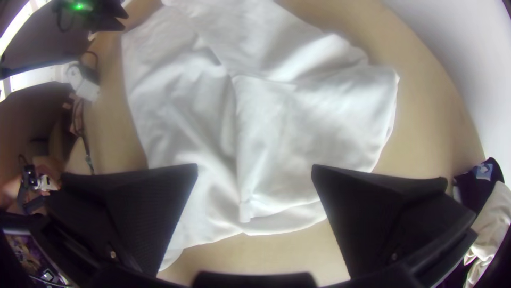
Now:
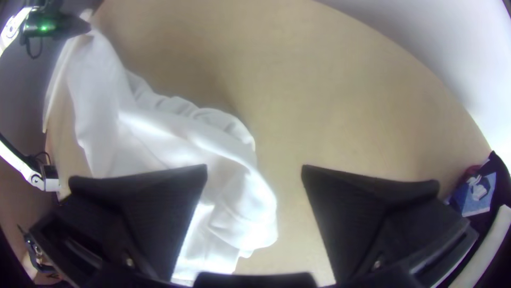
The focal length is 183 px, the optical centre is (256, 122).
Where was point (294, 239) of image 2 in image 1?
[402, 166]
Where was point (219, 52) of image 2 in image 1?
[372, 38]
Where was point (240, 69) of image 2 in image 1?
[385, 54]
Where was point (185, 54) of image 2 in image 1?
[348, 27]
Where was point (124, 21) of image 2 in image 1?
out of view
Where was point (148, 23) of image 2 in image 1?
out of view
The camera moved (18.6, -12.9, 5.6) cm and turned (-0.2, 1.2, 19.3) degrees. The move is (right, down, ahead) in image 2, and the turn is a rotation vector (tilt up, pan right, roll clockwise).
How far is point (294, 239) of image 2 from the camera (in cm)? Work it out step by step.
Same point in image 1: (402, 166)
Lens distortion: too large to triangulate
Depth ~ 15.4 cm
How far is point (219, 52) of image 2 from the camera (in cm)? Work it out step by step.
Same point in image 1: (372, 38)
Lens distortion: too large to triangulate
Depth ~ 20.3 cm
